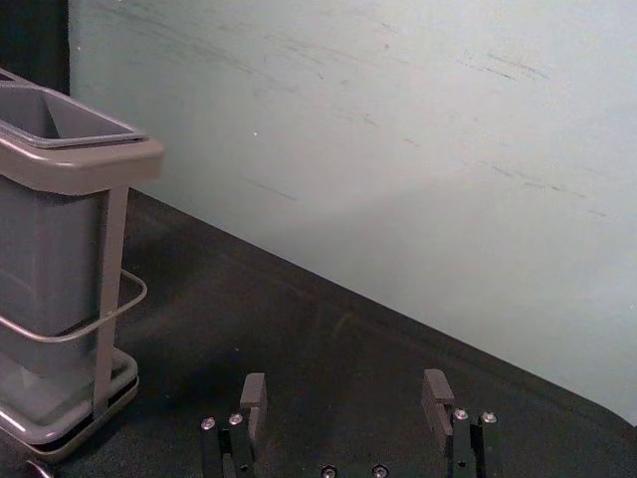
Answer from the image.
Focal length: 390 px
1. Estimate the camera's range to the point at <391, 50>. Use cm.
61.2 centimeters
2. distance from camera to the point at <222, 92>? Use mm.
722 millimeters
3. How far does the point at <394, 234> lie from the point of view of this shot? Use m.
0.716 meters
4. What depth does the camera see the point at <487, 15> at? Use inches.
22.0 inches
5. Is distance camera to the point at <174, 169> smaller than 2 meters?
Yes
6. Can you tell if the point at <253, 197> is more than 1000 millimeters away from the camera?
No
